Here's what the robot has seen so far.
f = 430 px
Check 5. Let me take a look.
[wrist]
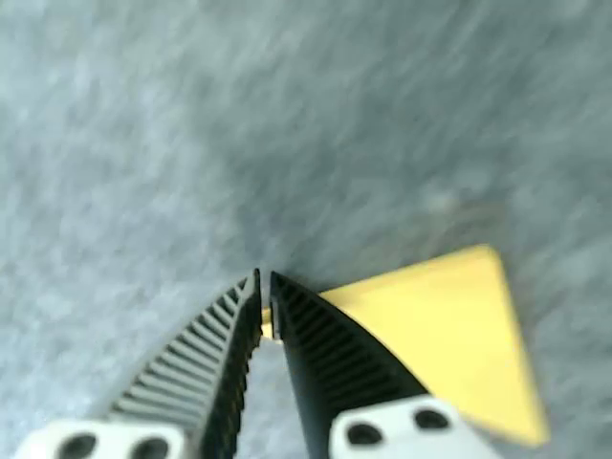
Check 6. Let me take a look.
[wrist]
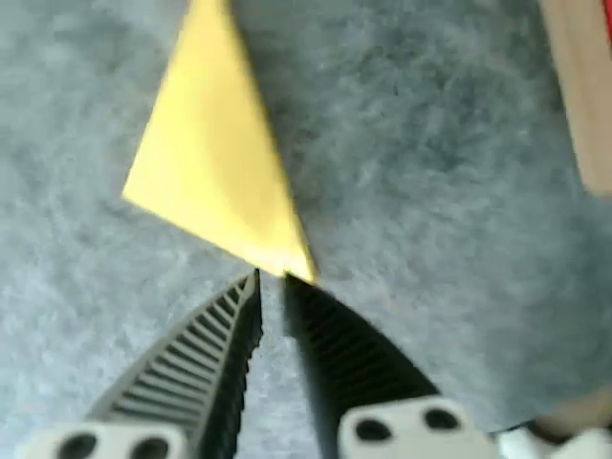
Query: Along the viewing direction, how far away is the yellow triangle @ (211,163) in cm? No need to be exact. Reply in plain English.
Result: The camera is 13 cm from the yellow triangle @ (211,163).
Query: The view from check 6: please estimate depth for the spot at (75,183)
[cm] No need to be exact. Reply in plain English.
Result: It's 14 cm away.
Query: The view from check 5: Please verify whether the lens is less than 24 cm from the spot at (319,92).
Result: Yes.
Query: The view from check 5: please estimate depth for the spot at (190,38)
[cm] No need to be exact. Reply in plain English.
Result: I'd say 11 cm.
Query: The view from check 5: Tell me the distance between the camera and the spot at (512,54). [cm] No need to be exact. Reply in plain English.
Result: Roughly 10 cm.
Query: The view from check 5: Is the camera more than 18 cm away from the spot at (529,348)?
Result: No.
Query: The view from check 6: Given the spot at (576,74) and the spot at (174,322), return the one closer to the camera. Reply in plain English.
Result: the spot at (576,74)
